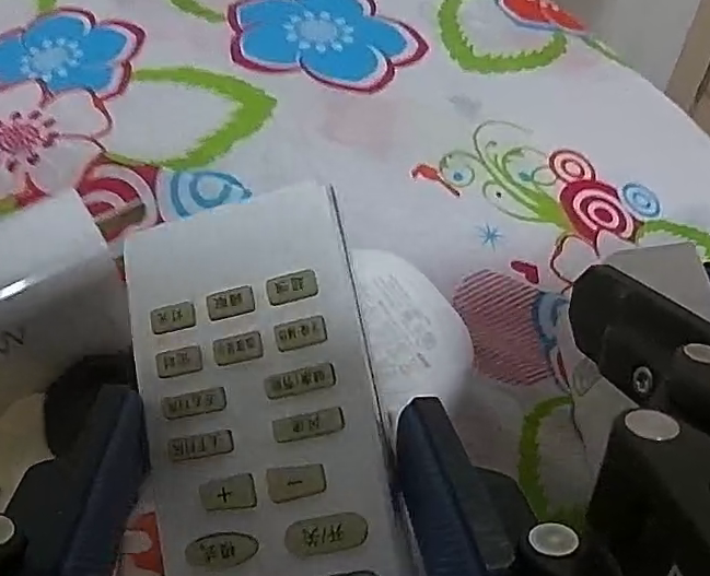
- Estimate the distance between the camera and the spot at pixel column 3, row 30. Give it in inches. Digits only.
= 10.0
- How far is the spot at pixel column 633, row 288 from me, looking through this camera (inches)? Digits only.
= 4.7
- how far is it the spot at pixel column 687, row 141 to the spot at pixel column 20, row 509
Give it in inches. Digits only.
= 10.3
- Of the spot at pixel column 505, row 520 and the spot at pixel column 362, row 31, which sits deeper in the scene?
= spot at pixel column 362, row 31
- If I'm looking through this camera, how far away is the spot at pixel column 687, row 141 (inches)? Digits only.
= 9.7
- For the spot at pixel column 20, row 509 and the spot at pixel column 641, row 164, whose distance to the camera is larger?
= spot at pixel column 641, row 164
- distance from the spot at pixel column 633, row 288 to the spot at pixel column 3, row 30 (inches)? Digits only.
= 10.8
